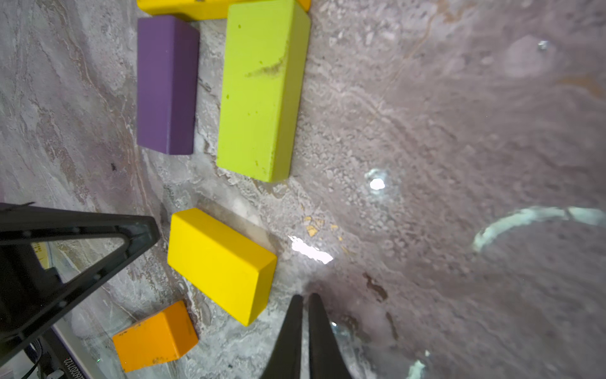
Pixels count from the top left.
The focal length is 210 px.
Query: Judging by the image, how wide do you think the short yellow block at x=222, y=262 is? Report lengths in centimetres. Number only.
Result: 3.4
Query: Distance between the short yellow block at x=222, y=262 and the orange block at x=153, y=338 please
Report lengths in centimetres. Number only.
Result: 9.4
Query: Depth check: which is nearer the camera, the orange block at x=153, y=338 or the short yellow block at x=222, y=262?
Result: short yellow block
